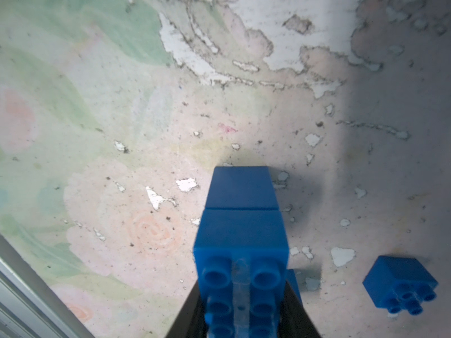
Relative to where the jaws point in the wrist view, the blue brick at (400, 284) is 3.3 centimetres down.
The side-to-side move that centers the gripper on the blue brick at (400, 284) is 11.1 centimetres to the right.
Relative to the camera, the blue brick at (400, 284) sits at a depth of 12.9 centimetres.
